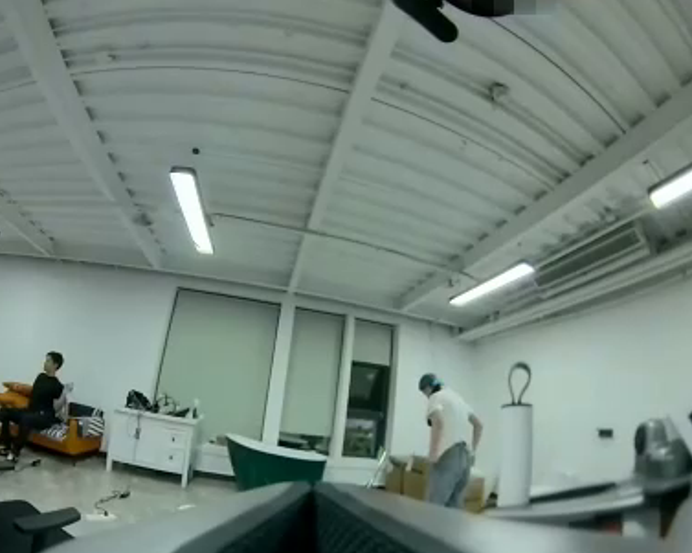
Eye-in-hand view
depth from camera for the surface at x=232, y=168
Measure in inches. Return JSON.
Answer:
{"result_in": 80.5}
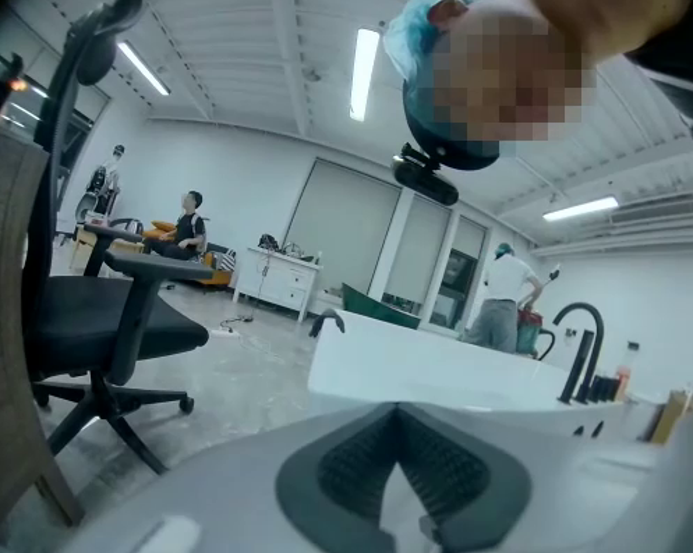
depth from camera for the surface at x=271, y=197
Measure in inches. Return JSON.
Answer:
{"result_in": 124.8}
